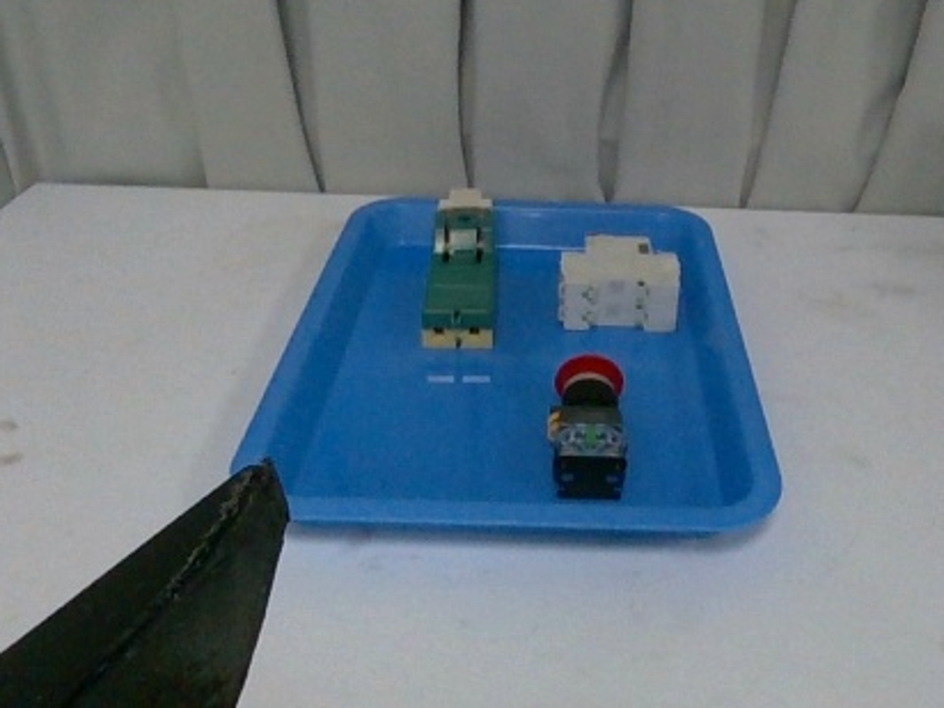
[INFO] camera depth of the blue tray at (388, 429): 51cm
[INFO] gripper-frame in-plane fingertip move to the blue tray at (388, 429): left 10cm, then down 26cm
